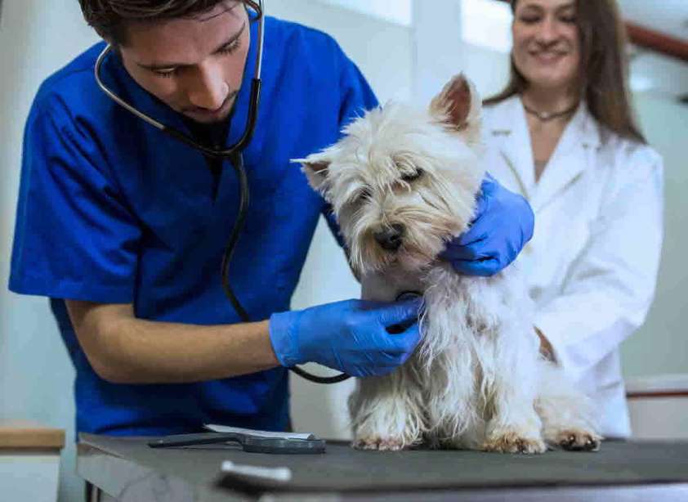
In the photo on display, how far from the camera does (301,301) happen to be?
1.94 meters

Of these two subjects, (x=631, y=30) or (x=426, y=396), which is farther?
(x=631, y=30)

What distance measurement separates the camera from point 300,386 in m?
1.92

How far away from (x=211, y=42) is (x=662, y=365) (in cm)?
220

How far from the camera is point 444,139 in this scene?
45.0 inches

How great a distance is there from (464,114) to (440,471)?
0.61 meters

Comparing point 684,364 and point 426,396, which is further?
point 684,364

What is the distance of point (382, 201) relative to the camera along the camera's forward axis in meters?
1.12

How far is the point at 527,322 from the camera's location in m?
1.19

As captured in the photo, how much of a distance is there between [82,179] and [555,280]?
103 cm

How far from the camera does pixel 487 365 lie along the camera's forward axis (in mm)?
1161

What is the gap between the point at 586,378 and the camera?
1.65 metres

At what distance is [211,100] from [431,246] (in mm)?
400

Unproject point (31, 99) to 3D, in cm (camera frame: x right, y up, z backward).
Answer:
(-70, 34, -170)

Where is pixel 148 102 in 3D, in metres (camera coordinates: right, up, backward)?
(-0.34, 0.26, -1.32)

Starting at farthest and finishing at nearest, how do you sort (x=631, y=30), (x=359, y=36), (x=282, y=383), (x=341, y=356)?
(x=631, y=30)
(x=359, y=36)
(x=282, y=383)
(x=341, y=356)

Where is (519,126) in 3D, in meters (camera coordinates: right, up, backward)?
(0.43, 0.30, -1.85)

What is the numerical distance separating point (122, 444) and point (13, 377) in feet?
2.12

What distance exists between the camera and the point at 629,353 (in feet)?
8.82

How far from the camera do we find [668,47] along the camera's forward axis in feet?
9.07

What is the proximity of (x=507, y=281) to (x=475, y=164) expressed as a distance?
19 centimetres

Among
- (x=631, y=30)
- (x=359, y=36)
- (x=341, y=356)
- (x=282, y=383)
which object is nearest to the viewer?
(x=341, y=356)
